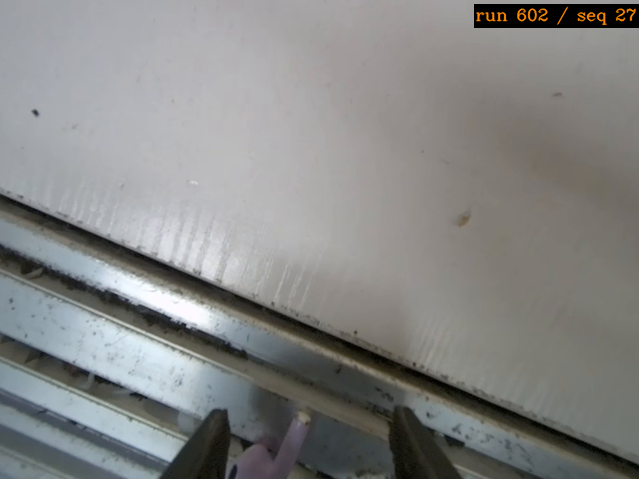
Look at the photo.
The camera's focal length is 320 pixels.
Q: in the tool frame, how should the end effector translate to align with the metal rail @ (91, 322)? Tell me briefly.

Approximately 3.0 inches to the left and 0.5 inches up.

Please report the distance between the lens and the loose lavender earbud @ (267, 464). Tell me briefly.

Around 4.3 inches.

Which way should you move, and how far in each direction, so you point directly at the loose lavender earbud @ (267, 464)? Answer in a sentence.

Slide 0.5 inches to the left and 1.0 inches down.

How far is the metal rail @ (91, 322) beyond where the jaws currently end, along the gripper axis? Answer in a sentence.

That'd be 1.1 inches.

